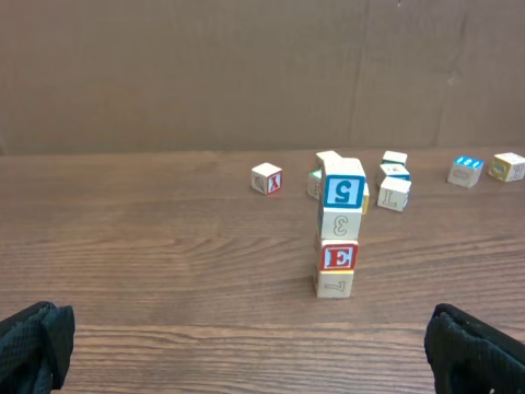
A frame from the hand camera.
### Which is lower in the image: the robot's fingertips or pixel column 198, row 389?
pixel column 198, row 389

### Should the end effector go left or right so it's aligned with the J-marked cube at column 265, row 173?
right

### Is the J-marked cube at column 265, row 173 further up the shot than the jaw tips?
yes

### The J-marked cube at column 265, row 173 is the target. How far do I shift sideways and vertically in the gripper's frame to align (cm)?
right: 3.7, down: 10.7

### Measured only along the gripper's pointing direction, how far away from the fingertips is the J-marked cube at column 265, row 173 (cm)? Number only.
36.7

